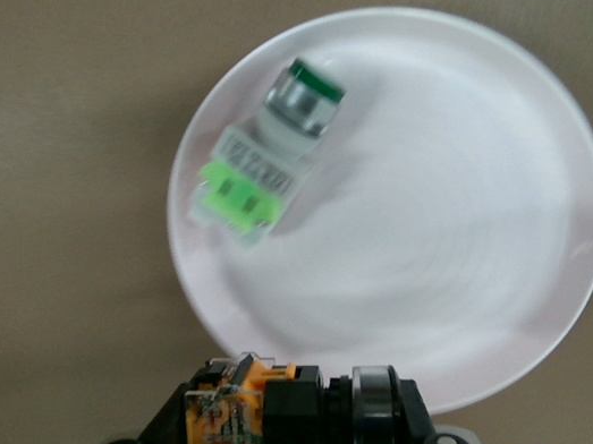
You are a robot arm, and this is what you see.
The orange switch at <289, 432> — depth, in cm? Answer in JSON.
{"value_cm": 12.4}

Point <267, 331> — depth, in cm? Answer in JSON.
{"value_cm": 22.6}

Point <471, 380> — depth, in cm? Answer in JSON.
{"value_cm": 20.6}

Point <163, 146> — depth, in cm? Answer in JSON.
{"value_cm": 21.1}

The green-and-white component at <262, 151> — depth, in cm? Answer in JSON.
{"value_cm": 17.2}

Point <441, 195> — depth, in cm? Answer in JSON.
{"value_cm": 18.9}

